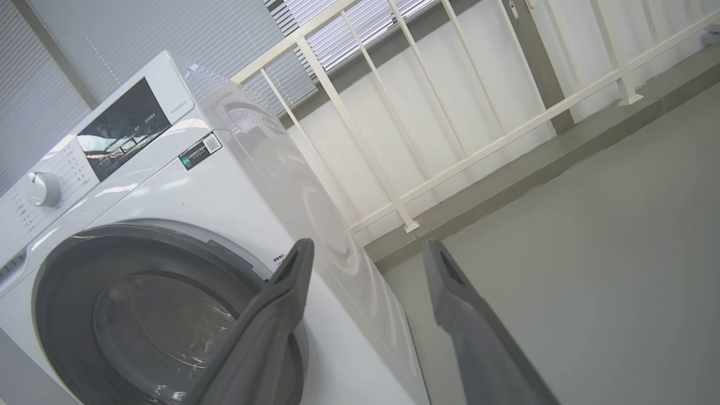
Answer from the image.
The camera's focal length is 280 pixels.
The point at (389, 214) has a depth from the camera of 1312 mm.
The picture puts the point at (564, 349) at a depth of 536 mm.
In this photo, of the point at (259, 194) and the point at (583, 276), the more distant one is the point at (583, 276).
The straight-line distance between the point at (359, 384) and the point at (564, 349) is 412 mm.
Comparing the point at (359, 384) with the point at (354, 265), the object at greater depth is the point at (354, 265).
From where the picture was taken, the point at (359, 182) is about 1271 mm away.
